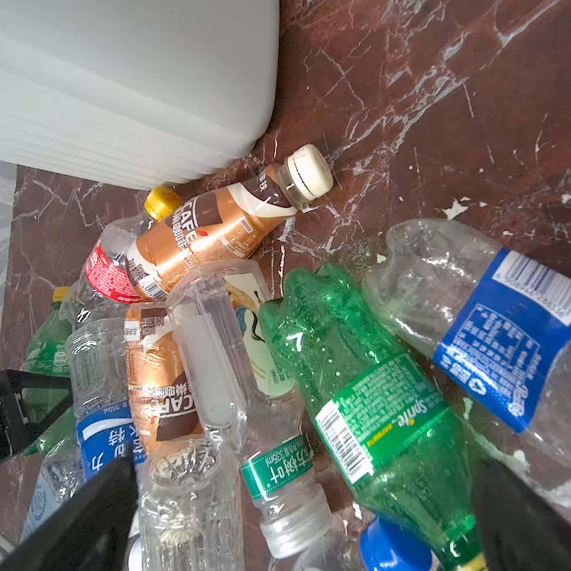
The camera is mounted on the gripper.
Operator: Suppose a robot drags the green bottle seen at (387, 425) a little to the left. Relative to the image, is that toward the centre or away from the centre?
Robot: toward the centre
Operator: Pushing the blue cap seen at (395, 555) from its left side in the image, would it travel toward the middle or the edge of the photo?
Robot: the edge
